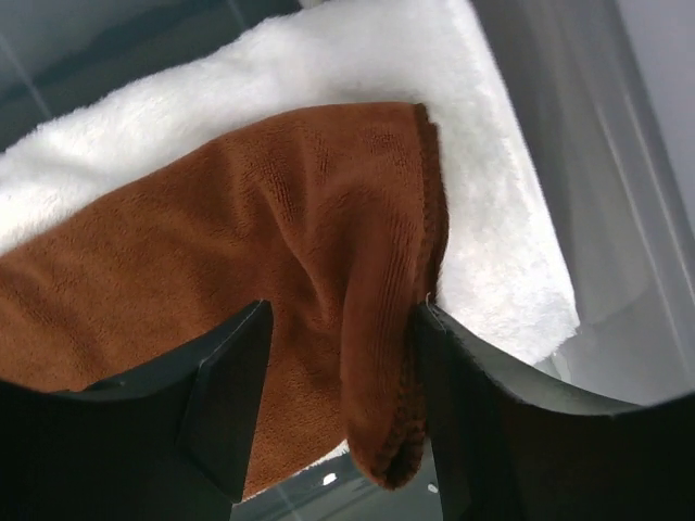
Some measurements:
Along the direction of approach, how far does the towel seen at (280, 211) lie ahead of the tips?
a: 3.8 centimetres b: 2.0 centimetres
a
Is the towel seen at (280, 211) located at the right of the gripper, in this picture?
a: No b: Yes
a
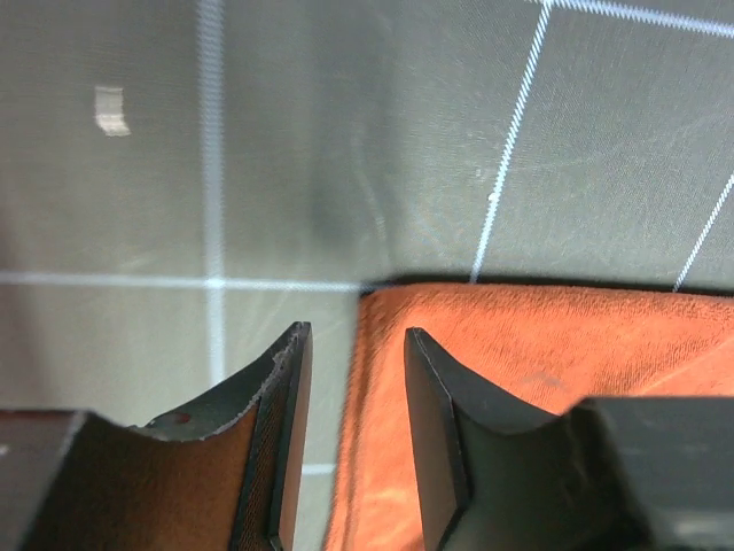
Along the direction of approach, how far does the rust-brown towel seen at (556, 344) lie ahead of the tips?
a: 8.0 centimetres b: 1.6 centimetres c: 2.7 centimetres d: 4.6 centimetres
c
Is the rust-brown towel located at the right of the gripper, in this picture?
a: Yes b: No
a
